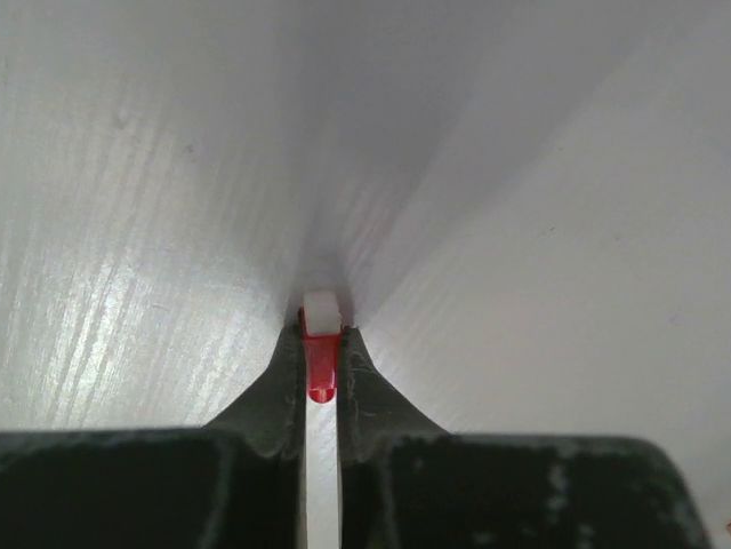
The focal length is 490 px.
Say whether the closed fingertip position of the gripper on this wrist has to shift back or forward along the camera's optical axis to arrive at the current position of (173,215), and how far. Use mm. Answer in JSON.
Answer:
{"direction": "back", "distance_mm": 35}

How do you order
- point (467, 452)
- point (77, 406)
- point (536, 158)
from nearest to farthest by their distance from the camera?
point (467, 452)
point (536, 158)
point (77, 406)

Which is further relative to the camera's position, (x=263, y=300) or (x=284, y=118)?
(x=263, y=300)

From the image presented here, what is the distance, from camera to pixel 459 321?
0.521 ft

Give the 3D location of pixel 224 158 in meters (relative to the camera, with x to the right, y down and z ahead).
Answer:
(-0.031, -0.026, 0.107)

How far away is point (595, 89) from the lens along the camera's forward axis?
0.113 m

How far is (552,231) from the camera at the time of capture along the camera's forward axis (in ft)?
0.459

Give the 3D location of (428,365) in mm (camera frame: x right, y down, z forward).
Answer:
(21, 31, 171)

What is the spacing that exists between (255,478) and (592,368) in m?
0.179

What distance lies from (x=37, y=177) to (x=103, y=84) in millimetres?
28

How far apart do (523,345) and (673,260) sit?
52 millimetres

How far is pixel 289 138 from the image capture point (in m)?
0.107

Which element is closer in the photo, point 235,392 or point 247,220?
point 247,220

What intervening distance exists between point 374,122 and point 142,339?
0.294 ft

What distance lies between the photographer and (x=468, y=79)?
106 millimetres

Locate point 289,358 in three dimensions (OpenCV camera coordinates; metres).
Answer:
(-0.018, 0.020, 0.114)

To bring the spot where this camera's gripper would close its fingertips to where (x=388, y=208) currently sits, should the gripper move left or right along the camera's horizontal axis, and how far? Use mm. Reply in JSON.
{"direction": "right", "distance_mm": 18}

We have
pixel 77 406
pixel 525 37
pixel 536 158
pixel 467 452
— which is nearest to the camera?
pixel 467 452

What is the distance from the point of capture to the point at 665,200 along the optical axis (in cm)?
14.0

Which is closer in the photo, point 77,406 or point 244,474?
point 244,474

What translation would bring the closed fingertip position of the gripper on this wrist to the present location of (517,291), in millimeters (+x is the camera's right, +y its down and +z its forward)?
(59, -13, 5)

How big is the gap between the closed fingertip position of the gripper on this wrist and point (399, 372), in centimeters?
3.6

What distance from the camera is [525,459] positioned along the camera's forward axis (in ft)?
0.112

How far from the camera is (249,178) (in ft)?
0.365

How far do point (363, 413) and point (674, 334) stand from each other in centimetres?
15.2

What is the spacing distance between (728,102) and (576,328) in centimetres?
7.9

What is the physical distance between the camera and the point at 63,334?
0.431ft
